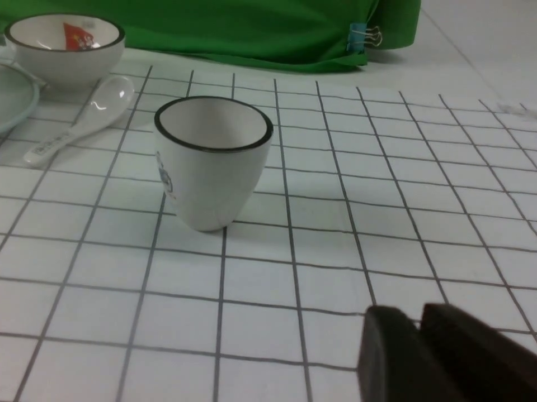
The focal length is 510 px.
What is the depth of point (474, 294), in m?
0.328
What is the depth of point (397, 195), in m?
0.414
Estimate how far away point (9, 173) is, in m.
0.389
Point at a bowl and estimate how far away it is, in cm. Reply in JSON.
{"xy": [71, 35], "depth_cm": 54.3}
